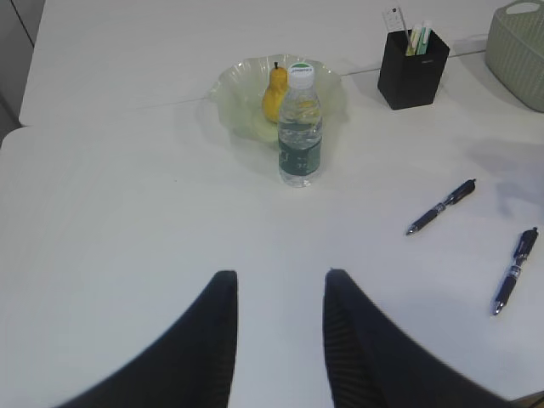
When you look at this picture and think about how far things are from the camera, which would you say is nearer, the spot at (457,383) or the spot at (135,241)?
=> spot at (457,383)
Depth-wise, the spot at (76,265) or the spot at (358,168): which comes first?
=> spot at (76,265)
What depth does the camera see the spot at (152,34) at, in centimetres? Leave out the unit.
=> 90.4
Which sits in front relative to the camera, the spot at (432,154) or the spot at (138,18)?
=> spot at (432,154)
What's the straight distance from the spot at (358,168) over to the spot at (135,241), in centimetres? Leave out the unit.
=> 33.3
